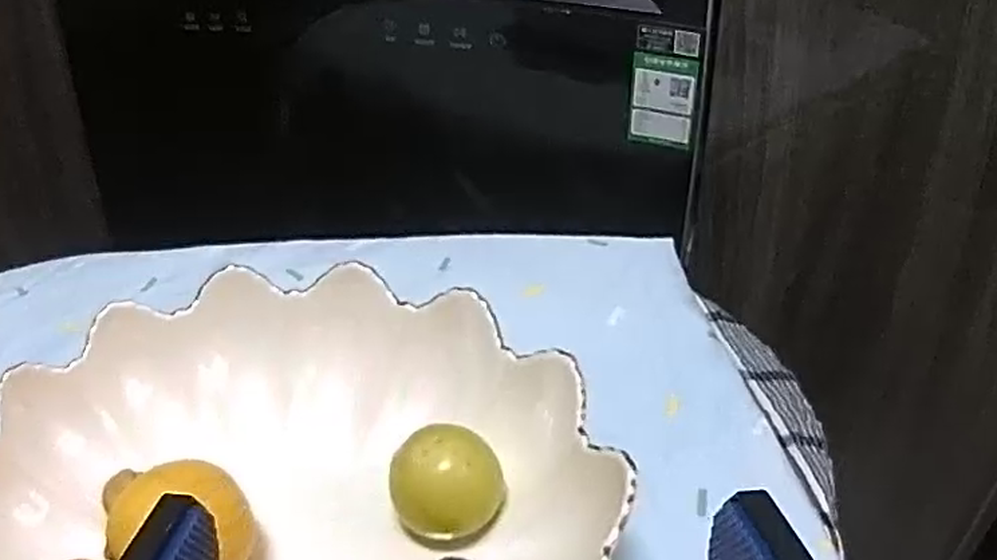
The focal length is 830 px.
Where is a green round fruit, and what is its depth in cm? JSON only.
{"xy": [446, 474], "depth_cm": 32.3}
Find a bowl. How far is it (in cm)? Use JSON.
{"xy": [298, 390], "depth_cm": 39.4}
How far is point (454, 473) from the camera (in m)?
0.323
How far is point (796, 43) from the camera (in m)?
0.479
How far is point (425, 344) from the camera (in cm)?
38.4
